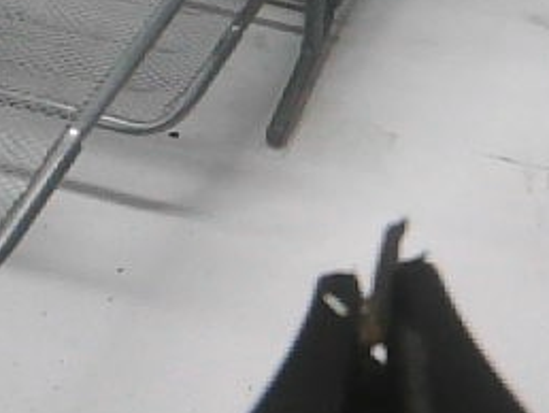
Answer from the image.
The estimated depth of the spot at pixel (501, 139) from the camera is 50.3 cm.
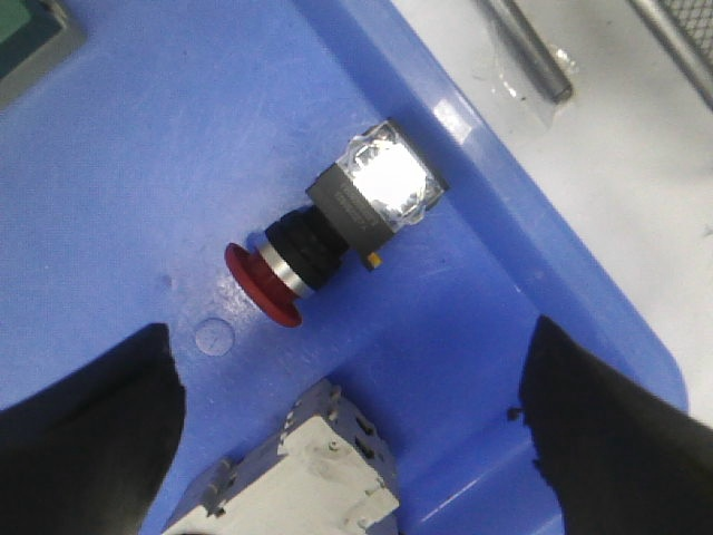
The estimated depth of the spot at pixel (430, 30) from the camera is 21.2 cm.
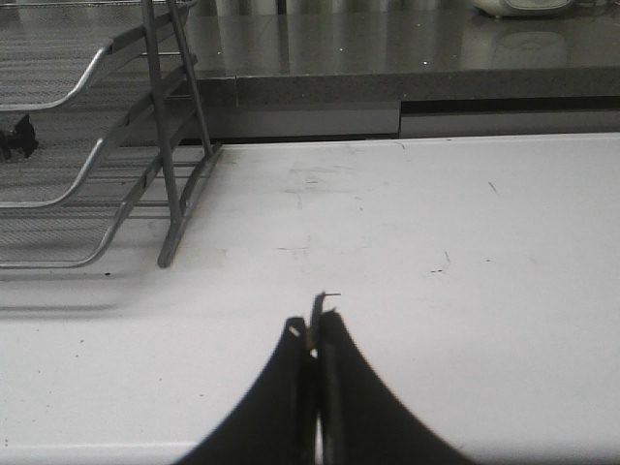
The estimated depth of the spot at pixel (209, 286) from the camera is 40.9 cm.
